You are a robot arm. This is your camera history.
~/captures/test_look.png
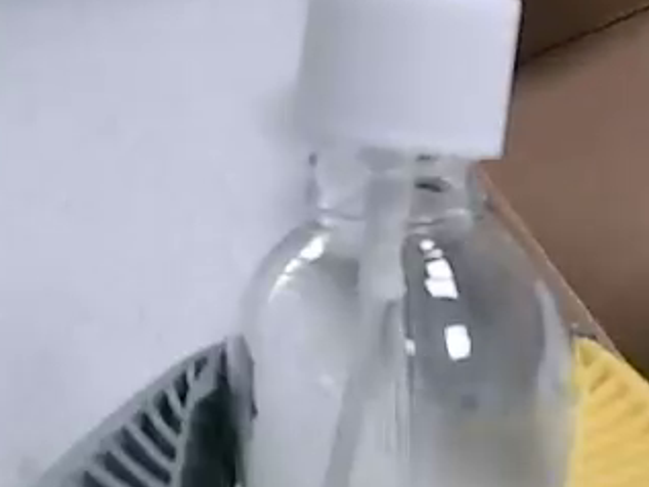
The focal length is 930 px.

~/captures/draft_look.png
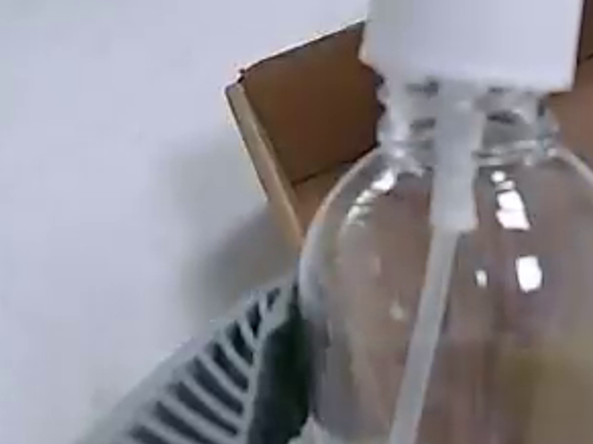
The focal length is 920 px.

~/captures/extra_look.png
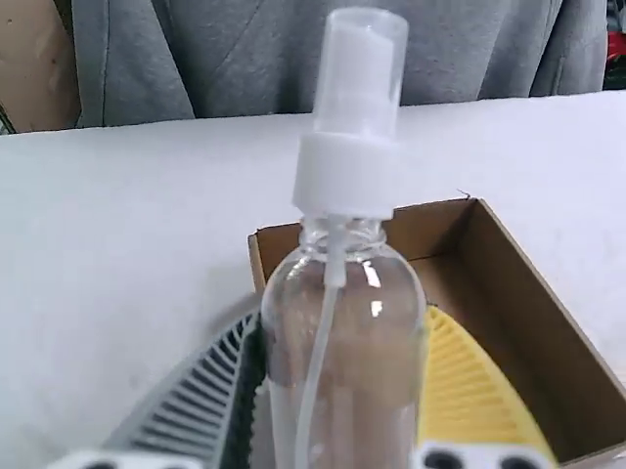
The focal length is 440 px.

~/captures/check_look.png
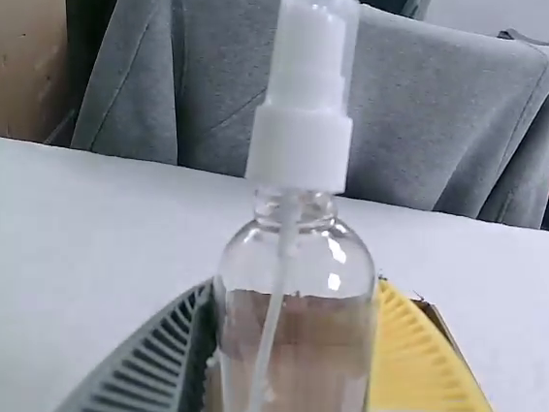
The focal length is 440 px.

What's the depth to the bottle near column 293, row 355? about 10.0cm
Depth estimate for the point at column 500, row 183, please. about 48.9cm
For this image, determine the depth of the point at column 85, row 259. about 28.8cm
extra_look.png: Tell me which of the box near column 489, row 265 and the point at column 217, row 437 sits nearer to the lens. the point at column 217, row 437
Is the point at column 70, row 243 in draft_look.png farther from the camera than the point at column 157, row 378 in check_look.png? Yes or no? yes
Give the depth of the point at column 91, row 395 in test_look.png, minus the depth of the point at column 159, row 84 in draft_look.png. -6.6cm
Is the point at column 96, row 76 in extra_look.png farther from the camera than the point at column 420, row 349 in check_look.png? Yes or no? yes
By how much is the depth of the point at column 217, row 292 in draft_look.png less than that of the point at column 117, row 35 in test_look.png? 6.3cm
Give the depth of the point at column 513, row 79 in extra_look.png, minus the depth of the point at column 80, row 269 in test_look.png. 14.8cm
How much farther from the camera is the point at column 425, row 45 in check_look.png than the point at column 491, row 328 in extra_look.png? 11.9cm
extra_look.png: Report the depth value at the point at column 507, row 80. about 44.8cm
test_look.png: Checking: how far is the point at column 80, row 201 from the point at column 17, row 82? about 6.5cm
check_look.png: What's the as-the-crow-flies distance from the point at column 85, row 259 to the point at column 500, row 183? about 42.5cm
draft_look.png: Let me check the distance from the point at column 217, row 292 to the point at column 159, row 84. about 8.8cm
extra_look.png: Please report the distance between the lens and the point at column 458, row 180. about 34.9cm
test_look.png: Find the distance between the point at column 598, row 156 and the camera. about 31.4cm
